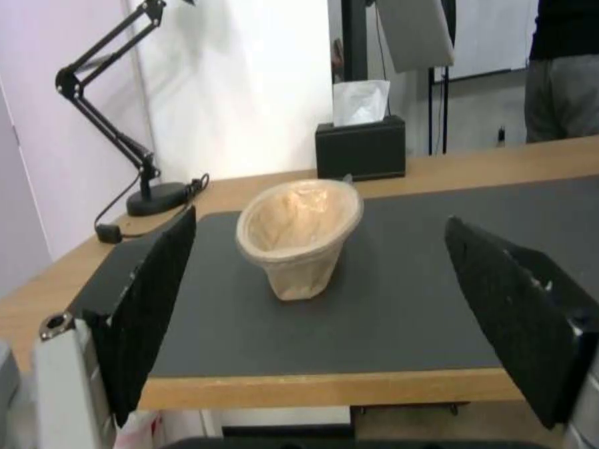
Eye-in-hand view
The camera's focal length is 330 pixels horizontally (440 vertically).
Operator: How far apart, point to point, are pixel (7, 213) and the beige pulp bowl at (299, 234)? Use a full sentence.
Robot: Between pixel (7, 213) and the beige pulp bowl at (299, 234), the distance is 0.919 m.
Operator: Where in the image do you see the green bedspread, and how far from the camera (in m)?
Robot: I'd need a view that shows the green bedspread, and this one doesn't.
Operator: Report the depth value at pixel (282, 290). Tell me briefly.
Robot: Along the camera's viewing axis, pixel (282, 290) is 0.369 m out.
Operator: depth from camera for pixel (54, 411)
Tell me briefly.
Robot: The distance between the lens and pixel (54, 411) is 0.060 m.
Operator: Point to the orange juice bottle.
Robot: There isn't an orange juice bottle in this view.
